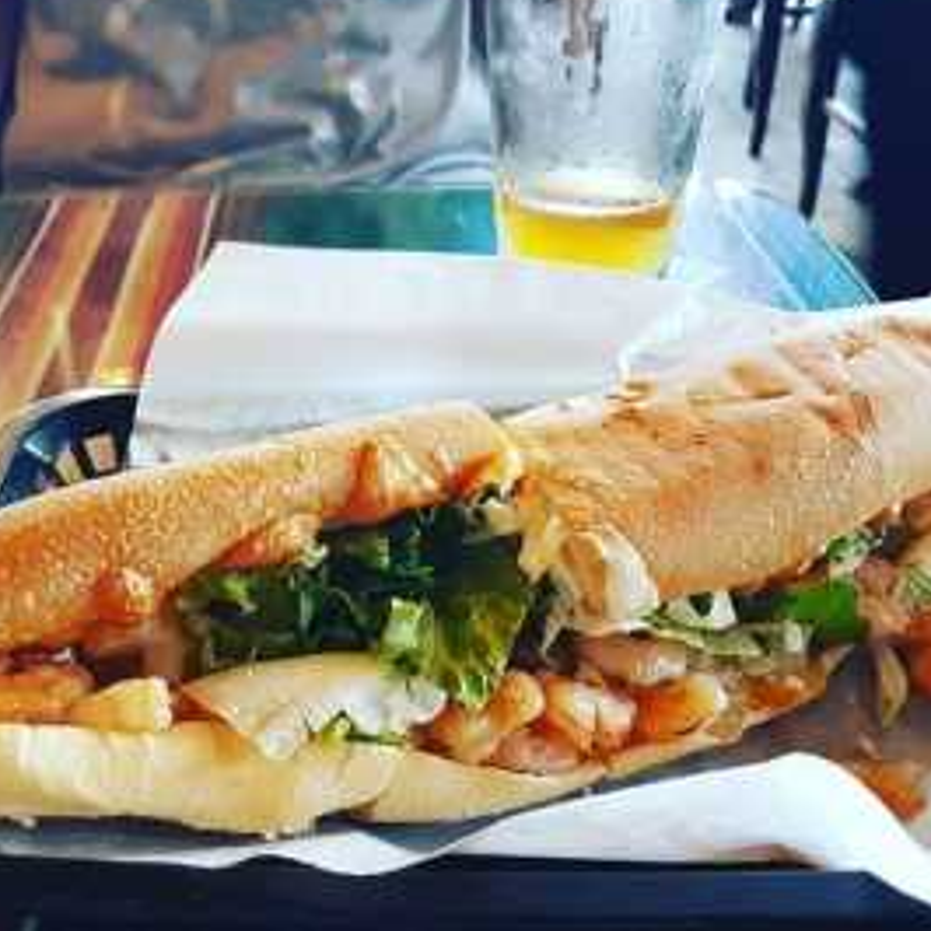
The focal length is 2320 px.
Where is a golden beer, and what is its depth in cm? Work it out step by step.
Pixel: (586, 222)
Opposite edges: (498, 211), (670, 229)
Size in pixels = √((670 − 498)² + (229 − 211)²) = 173 px
Actual size ≈ 5.5 cm
Distance from the camera = focal length × actual size / size in pixels = 2320 × 5.5 / 173 = 73.8 cm
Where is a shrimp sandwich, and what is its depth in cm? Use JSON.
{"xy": [446, 593], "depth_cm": 55.5}
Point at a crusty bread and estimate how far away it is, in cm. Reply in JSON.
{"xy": [582, 467], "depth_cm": 57.6}
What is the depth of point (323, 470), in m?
0.562
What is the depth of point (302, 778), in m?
0.518
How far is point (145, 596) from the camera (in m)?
0.534
